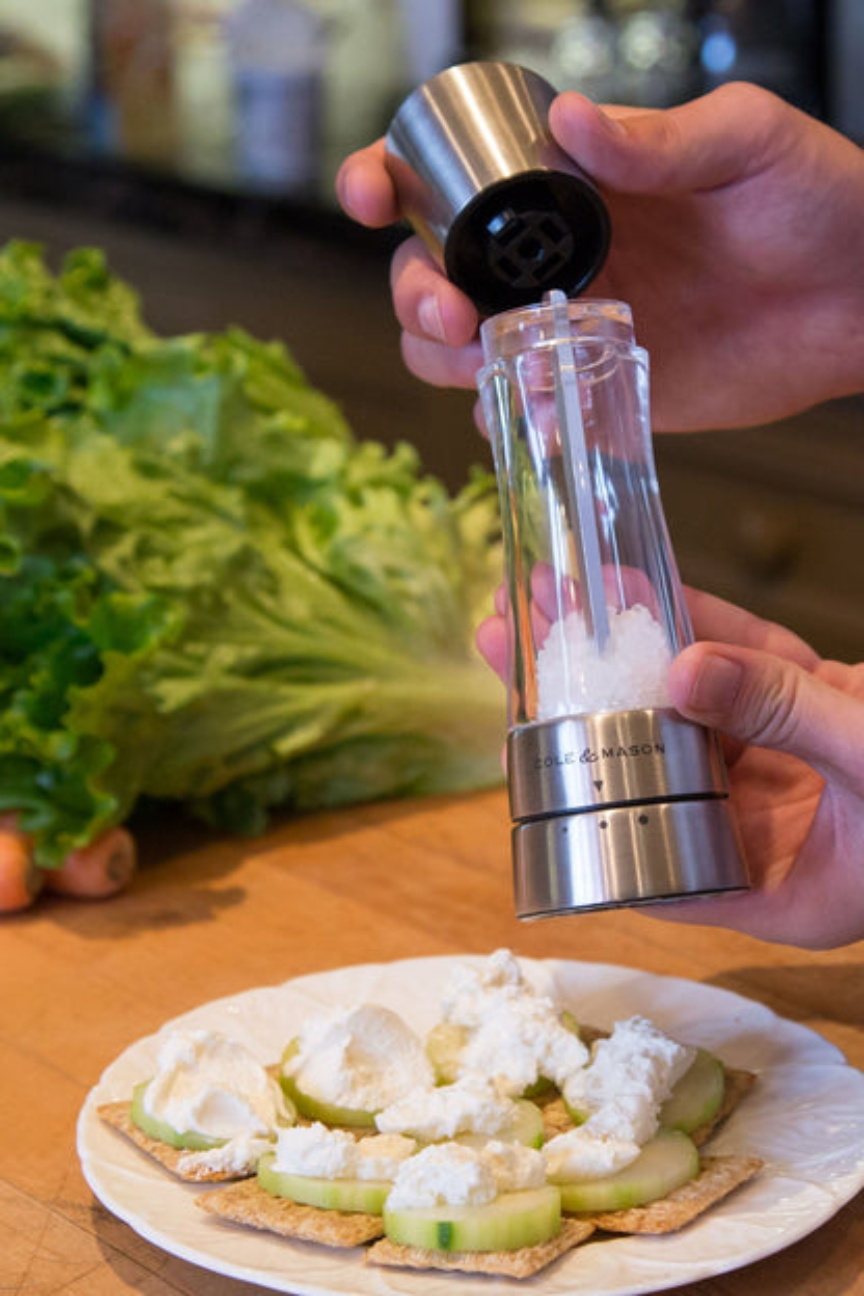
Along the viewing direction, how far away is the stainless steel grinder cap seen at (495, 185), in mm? Close to 593 millimetres.
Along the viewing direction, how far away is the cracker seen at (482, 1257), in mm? Close to 530 millimetres.
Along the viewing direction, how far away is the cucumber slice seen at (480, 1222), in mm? Close to 530 millimetres.
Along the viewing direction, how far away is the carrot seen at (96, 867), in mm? Close to 753 millimetres.
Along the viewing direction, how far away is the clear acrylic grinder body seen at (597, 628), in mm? Close to 585 millimetres.
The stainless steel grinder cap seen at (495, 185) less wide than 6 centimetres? yes
